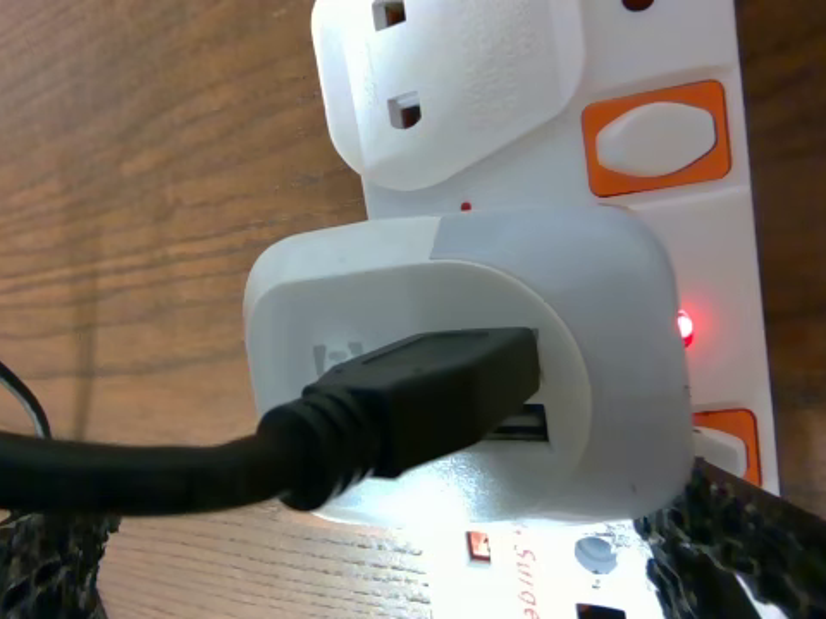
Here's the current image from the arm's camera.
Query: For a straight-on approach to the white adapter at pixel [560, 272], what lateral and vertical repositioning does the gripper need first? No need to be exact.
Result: In the wrist camera view, aligning the jaws with the white adapter at pixel [560, 272] takes a move of 3 cm to the right and 5 cm up.
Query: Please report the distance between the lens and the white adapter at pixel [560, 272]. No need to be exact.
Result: In this image, the depth of the white adapter at pixel [560, 272] is roughly 7 cm.
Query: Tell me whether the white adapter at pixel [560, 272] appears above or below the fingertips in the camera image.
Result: The white adapter at pixel [560, 272] appears above the fingertips in the camera image.
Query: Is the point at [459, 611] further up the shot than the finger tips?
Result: No.
